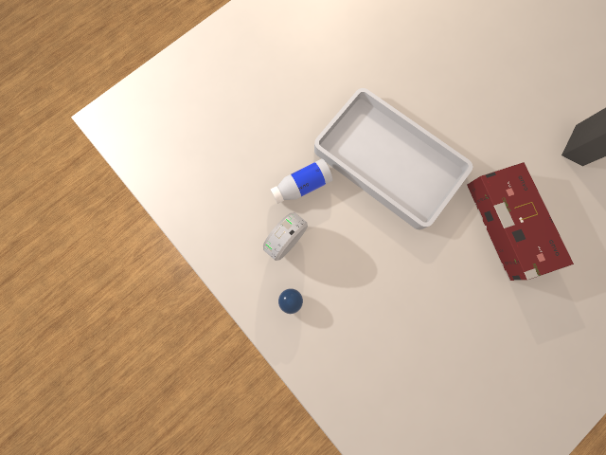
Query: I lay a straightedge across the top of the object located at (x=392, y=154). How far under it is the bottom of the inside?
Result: Approximately 2.3 centimetres.
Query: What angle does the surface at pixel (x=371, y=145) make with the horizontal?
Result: Approximately 0°.
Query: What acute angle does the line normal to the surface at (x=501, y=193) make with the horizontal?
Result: Approximately 90°.
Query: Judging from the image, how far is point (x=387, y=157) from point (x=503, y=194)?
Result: Approximately 20.9 centimetres.
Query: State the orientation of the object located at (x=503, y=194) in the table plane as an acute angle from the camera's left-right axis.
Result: Approximately 72°.
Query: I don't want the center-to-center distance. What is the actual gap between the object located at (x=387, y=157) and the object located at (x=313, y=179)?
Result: Approximately 1.1 centimetres.
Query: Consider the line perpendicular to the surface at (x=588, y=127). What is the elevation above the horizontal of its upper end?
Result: Approximately 0°.
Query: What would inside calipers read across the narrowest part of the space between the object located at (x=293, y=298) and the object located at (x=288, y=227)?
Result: Approximately 5.2 centimetres.
